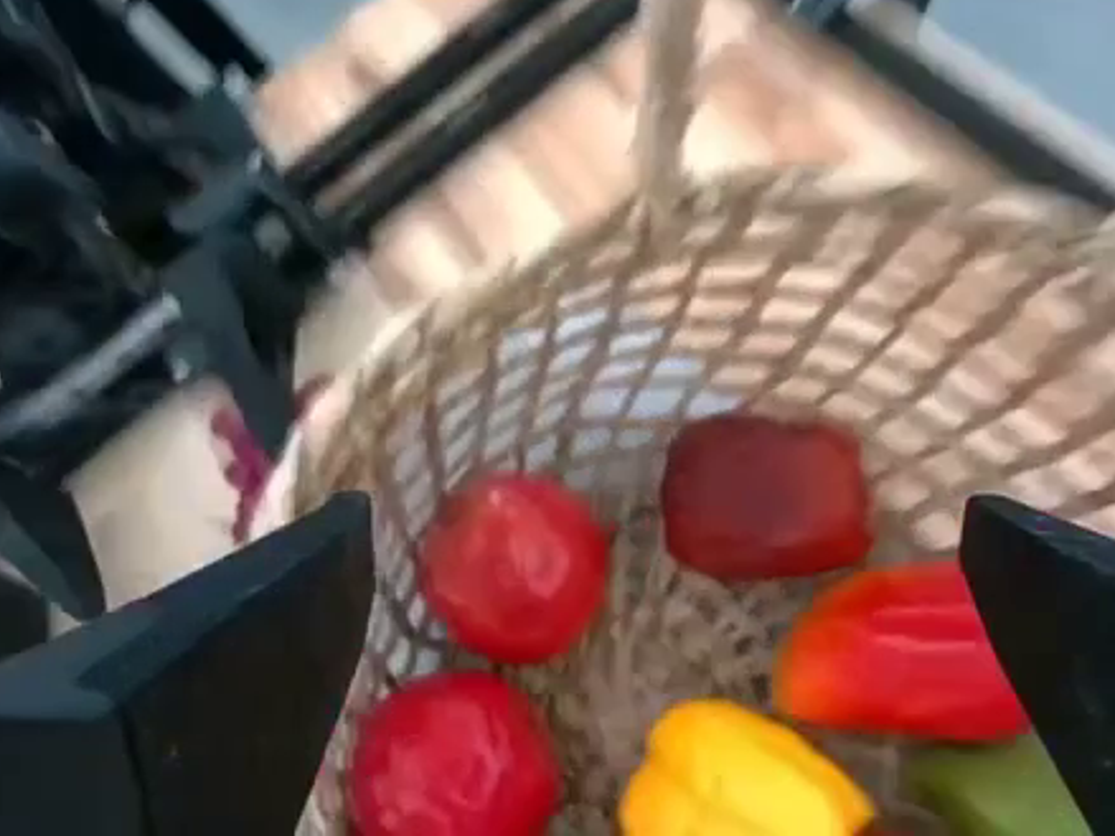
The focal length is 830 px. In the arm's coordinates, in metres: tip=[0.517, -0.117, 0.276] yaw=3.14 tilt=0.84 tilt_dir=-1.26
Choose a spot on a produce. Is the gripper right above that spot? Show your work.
Produce: at (808, 623)
Going straight down, the gripper lands at: (830, 678)
Gap right in the image ≈ -0.006 m
Gap up in the image ≈ 0.021 m
Image right, in the arm's axes = (cos(yaw), sin(yaw)) = (cos(3.14), sin(3.14)) = (-1.000, 0.002)
Image up, in the arm's axes = (-sin(yaw), cos(yaw)) = (-0.002, -1.000)
Move = gap right × image right + gap up × image up = -0.006 × (-1.000, 0.002) + 0.021 × (-0.002, -1.000) = (0.006, -0.021) m
Goal = tip + move = (0.517, -0.117) + (0.006, -0.021) = (0.523, -0.138) m
Distance to move = √(0.006² + (-0.021)²) = 0.022 m
Lined up (within 0.02 m)? 0.022 ≥ 0.02, so no
